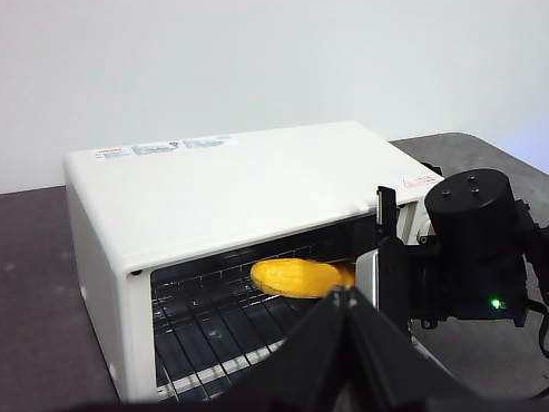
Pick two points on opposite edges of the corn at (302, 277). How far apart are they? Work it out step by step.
Actual span ≈ 3.5 cm
Edge pixels: (302, 260), (302, 297)
Span in the image = 297 - 260 = 37 px
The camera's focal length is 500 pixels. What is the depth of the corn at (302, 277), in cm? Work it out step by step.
Distance = focal length * actual span / span in the image = 500 * 3.5 / 37 = 47.3 cm
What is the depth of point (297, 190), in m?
0.490
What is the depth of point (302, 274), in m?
0.461
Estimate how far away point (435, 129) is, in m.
1.183
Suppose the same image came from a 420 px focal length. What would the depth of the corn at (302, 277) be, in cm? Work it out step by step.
Distance = focal length * actual span / span in the image = 420 * 3.5 / 37 = 39.7 cm
